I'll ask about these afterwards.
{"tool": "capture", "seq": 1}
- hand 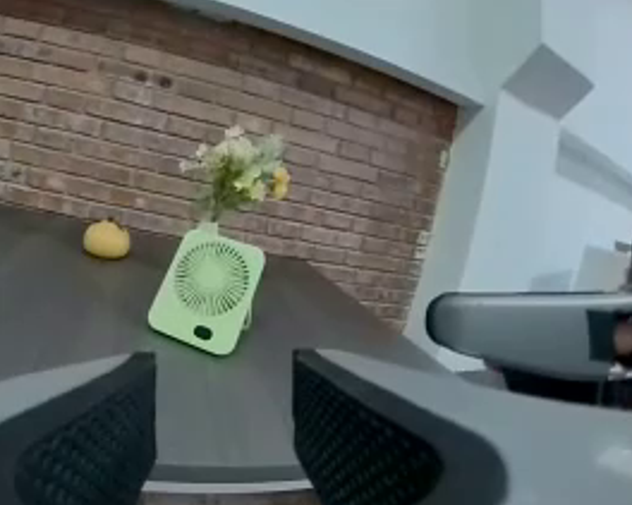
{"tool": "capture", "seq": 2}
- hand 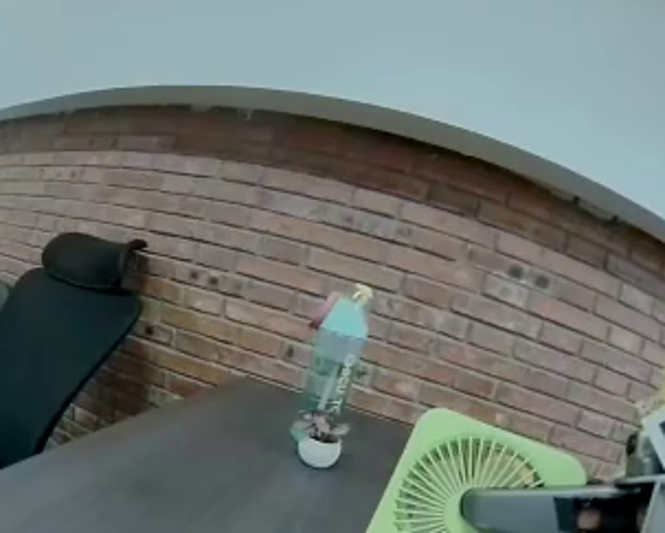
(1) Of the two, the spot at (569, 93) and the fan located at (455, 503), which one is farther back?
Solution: The spot at (569, 93)
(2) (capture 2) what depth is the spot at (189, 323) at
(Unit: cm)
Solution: ~87.7 centimetres
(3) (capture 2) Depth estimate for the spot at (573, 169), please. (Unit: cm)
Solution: ~64.8 centimetres
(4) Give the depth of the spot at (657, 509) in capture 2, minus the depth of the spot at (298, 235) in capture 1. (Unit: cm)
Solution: -111.3 centimetres
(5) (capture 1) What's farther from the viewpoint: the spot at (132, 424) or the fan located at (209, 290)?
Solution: The fan located at (209, 290)
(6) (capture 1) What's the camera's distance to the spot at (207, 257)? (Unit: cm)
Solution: ~53.4 centimetres
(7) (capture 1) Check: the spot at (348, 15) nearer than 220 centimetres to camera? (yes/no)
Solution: Yes
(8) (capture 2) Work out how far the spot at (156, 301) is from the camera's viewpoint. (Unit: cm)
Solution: ~90.8 centimetres
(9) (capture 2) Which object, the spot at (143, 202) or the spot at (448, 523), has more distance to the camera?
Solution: The spot at (143, 202)
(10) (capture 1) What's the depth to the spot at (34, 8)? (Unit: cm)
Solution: ~65.8 centimetres
